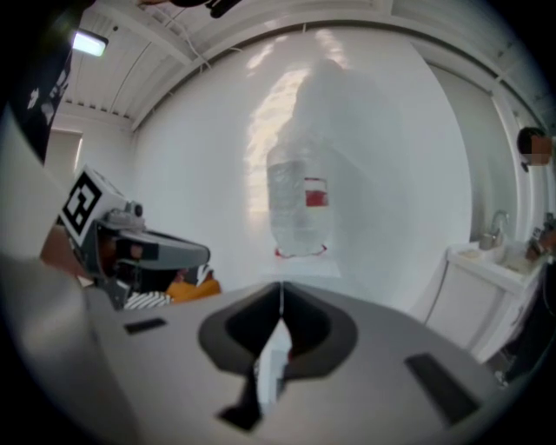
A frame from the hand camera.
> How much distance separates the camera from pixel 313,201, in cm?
43.3 cm.
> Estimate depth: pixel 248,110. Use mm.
738 mm.
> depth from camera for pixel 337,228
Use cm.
64.0 cm.
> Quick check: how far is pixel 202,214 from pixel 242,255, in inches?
17.9 in.
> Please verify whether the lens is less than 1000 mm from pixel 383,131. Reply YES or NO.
YES.
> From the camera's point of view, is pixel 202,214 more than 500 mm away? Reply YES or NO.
YES.
